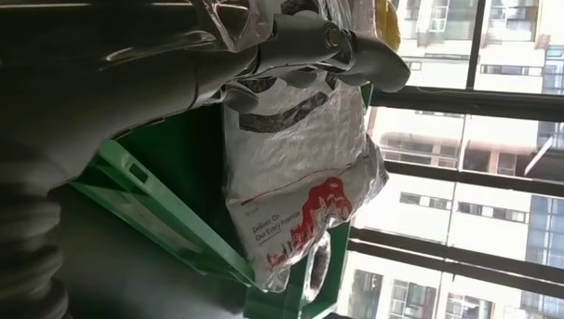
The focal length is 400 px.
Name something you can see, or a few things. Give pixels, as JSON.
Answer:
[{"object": "windows", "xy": [525, 165]}, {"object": "bagged parcel", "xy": [302, 174]}]

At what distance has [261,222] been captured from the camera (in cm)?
49.1

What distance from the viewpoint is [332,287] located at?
0.938 m

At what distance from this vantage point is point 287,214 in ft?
1.656

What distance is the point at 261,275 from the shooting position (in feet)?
1.632

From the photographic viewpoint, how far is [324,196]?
537 mm

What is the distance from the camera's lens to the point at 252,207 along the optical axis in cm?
48.8

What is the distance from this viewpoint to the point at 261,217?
19.33 inches
